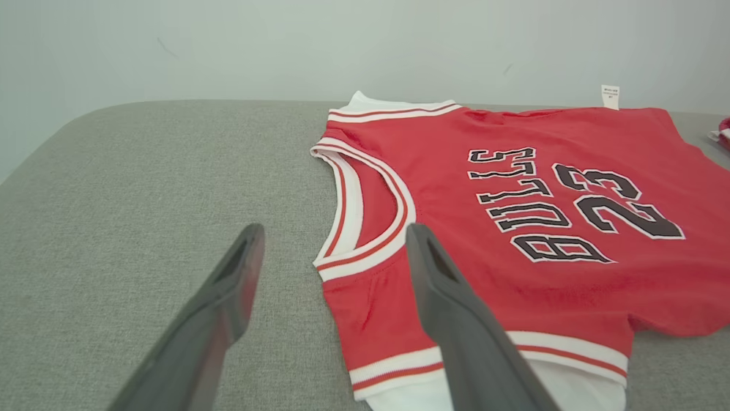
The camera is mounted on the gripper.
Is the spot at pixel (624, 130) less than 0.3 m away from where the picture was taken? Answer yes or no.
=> no
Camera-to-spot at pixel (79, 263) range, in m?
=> 0.224 m
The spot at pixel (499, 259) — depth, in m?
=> 0.249 m
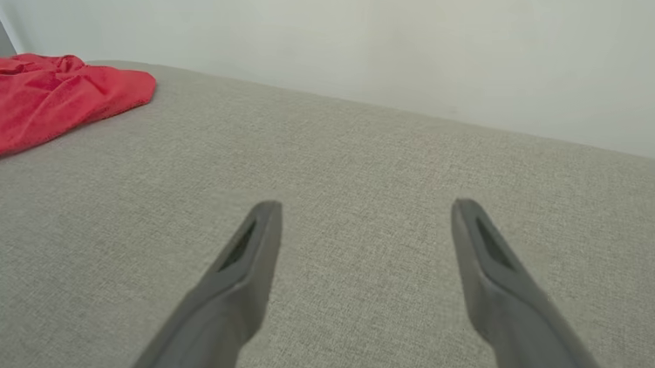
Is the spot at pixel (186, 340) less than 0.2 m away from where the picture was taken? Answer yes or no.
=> yes
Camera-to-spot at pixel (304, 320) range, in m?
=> 0.222 m
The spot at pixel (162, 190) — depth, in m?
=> 0.315 m
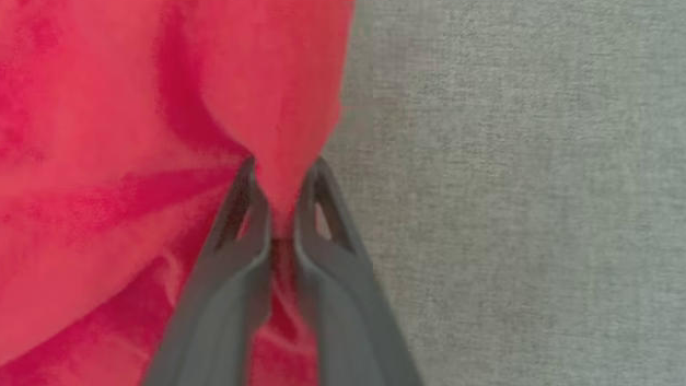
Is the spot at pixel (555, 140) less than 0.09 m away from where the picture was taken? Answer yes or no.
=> no
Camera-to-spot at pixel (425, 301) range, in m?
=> 0.172 m
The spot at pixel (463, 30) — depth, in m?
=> 0.169 m
